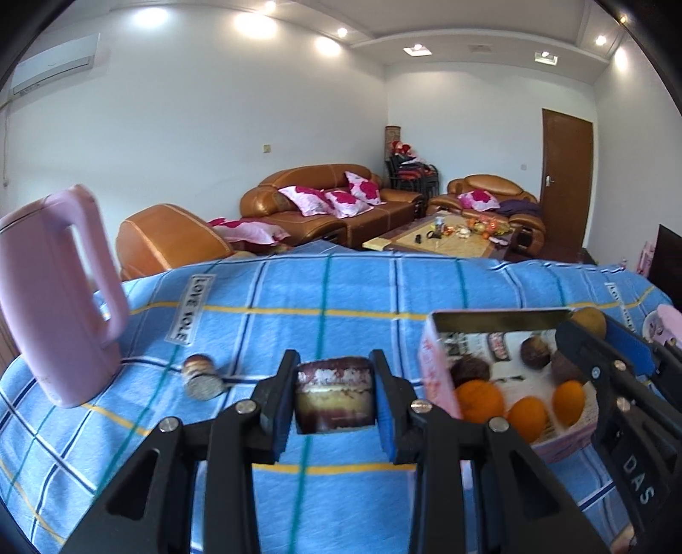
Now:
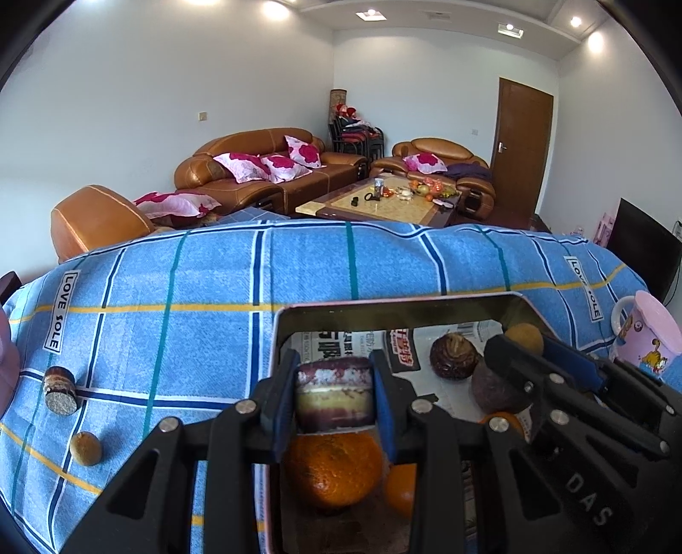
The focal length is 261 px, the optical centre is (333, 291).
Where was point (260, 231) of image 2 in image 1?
[395, 260]
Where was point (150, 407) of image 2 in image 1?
hidden
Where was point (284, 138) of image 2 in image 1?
[345, 174]
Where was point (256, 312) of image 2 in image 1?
[398, 319]
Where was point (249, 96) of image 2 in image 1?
[310, 131]
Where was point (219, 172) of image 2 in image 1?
[284, 204]
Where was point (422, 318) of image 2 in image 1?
[509, 326]
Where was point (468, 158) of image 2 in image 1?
[518, 194]
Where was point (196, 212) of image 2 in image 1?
[270, 240]
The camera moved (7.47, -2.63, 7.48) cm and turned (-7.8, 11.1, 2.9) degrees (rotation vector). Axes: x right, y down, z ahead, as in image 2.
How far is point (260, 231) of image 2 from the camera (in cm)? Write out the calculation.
Same point in image 1: (395, 260)
Lens distortion: small
Corrected for the turn = (395, 260) rotated by (7.8, -11.1, -2.9) degrees = (342, 223)
Disparity in x = 342 - 260 = 82 px
Pixels from centre = 342 - 333 = 9 px
Depth = (focal length × move right - pixels from centre × move ahead) / disparity = (261 × 7.47 - 9 × 7.48) / 82 = (1949.67 - 67.32) / 82 = 1882.35 / 82 = 23.0 cm
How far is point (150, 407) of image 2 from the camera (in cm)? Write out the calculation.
Same point in image 1: hidden, so can't triangulate
Depth by eye ≈ 13.5 cm
